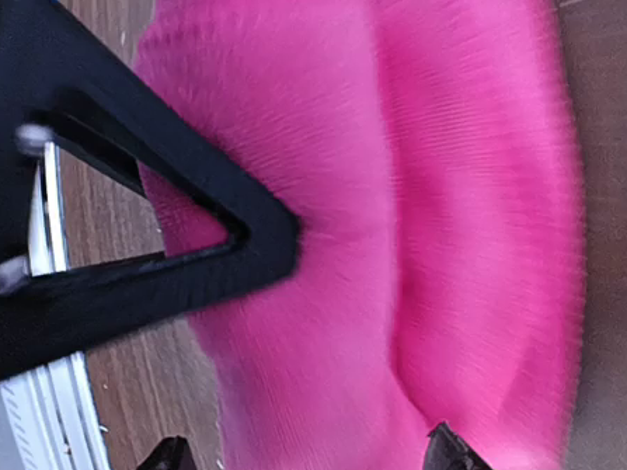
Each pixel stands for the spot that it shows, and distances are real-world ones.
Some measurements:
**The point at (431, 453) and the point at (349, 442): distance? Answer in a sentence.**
The Euclidean distance from the point at (431, 453) to the point at (349, 442) measures 2.2 cm.

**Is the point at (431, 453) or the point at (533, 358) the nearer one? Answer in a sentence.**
Comparing the point at (431, 453) with the point at (533, 358), the nearer to the camera is the point at (431, 453).

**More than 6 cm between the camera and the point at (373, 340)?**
Yep.

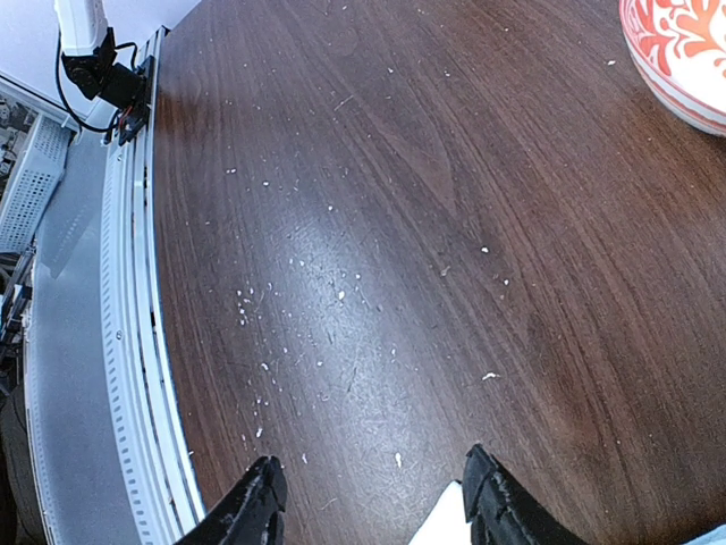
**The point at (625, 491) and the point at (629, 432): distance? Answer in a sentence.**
The Euclidean distance from the point at (625, 491) to the point at (629, 432) measures 3.0 cm.

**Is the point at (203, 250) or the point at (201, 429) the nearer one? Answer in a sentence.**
Comparing the point at (203, 250) with the point at (201, 429), the nearer to the camera is the point at (201, 429).

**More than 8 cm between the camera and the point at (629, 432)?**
Yep.

